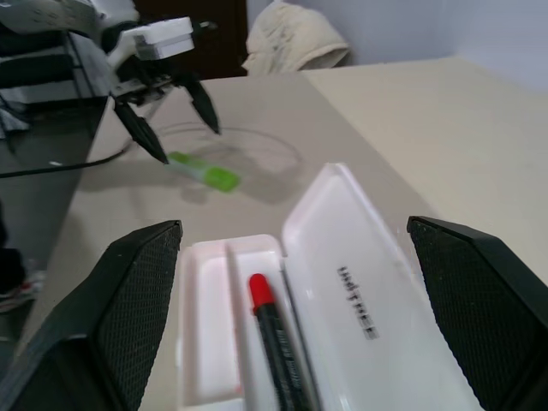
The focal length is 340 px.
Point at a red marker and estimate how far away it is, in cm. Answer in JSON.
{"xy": [282, 364], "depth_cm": 21.6}
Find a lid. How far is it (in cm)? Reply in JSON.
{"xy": [379, 353], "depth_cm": 18.4}
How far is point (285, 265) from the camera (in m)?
0.295
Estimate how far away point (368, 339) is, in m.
0.194
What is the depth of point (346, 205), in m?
0.242
